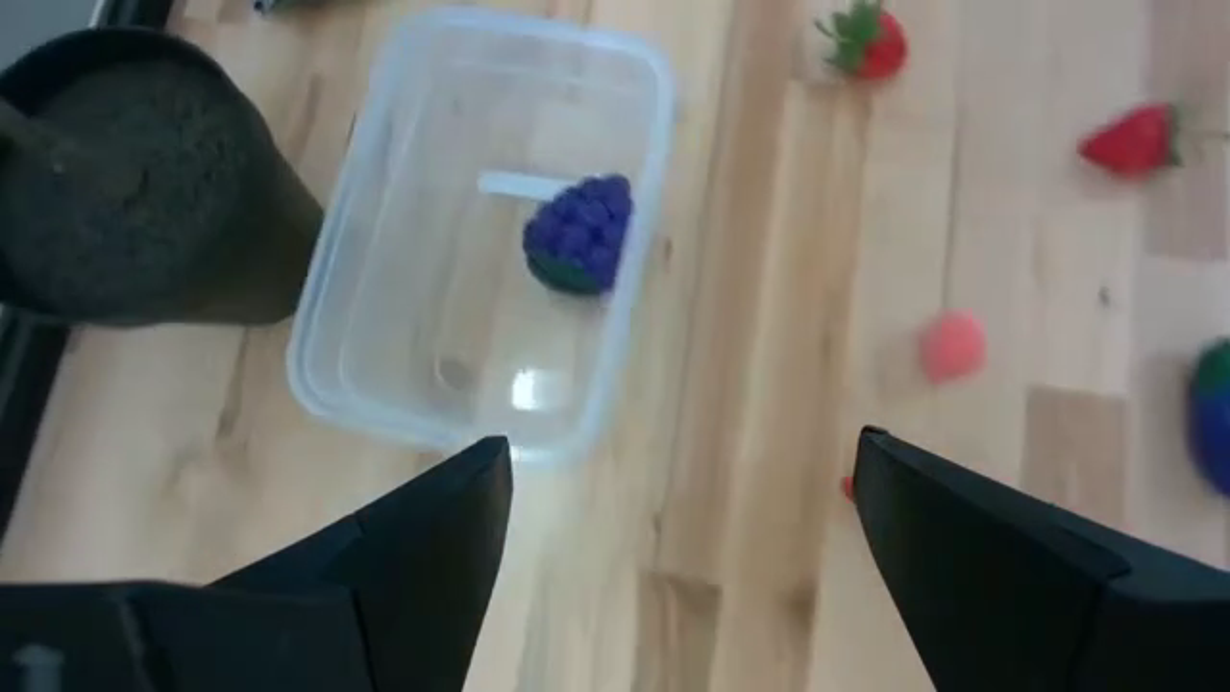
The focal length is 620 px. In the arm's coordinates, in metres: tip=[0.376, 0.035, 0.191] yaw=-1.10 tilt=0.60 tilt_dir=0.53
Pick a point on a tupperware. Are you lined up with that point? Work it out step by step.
Tupperware: pixel (387, 289)
Going straight down, the gripper lands at: (663, 490)
Error right in the image ≈ -0.141 m
Error up in the image ≈ 0.103 m
Image right, in the arm's axes = (cos(yaw), sin(yaw)) = (cos(-1.10), sin(-1.10)) = (0.454, -0.891)
Image up, in the arm's axes = (-sin(yaw), cos(yaw)) = (0.891, 0.454)
Move = error right · image right + error up · image up = -0.141 · (0.454, -0.891) + 0.103 · (0.891, 0.454) = (0.028, 0.172) m
Goal = tip + move = (0.376, 0.035) + (0.028, 0.172) = (0.404, 0.207) m
Length of the move = √(0.028² + 0.172²) = 0.174 m
Lined up (within 0.02 m)? 0.174 ≥ 0.02, so no
